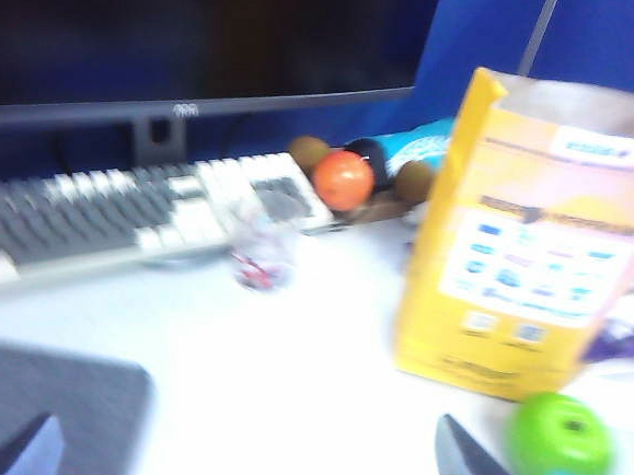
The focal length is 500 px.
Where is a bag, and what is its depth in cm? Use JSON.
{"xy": [514, 254], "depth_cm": 38.2}
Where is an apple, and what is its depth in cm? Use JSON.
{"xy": [558, 438], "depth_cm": 37.7}
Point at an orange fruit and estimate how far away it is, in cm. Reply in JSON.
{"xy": [343, 178], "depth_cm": 63.7}
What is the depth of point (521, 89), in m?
0.380
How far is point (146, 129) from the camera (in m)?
0.621
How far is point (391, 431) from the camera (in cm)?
43.7
